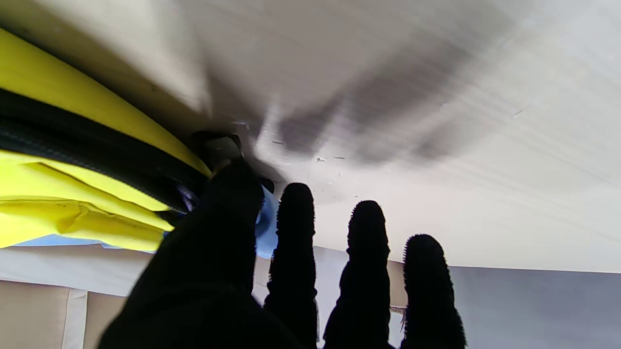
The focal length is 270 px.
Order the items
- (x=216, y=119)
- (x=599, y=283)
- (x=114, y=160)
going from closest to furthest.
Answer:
1. (x=114, y=160)
2. (x=216, y=119)
3. (x=599, y=283)

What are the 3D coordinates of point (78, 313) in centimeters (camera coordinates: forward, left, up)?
(49.2, 41.1, -25.1)

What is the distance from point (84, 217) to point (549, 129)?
22.1 cm

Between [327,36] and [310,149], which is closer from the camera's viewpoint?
[327,36]

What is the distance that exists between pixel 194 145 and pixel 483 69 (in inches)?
5.40

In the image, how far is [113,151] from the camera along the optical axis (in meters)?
0.093

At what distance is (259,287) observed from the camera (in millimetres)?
630

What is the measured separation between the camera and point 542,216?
18.5 cm

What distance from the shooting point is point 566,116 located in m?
0.086

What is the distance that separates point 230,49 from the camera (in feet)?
0.271

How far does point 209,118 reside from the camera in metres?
0.126

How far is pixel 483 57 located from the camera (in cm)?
7.0

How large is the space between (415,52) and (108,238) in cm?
18.2

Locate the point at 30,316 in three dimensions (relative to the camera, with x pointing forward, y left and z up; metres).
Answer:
(0.471, 0.486, -0.249)

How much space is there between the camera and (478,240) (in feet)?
0.976

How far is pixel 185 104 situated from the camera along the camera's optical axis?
11.8 cm

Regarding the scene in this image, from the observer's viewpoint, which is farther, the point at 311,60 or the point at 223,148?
the point at 223,148

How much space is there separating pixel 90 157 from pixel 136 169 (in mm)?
14

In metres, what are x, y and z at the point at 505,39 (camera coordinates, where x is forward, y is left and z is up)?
(0.064, -0.051, 0.035)

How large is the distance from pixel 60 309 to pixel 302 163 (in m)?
0.607

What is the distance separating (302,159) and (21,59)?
0.120m

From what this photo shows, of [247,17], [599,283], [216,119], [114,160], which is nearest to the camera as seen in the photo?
[247,17]

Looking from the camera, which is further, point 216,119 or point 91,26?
point 216,119
